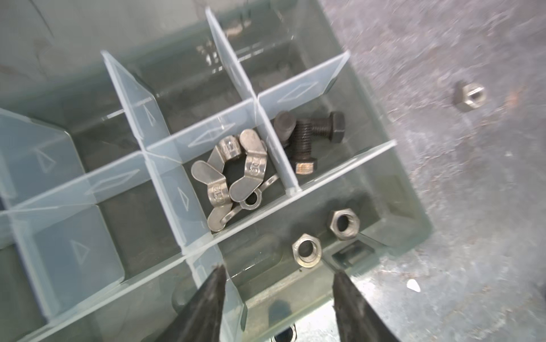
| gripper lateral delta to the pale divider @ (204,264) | 0.046 meters left |
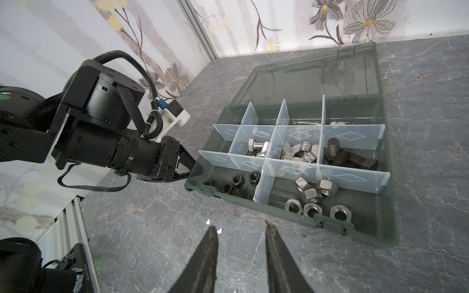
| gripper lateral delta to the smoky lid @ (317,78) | 0.185 meters right |
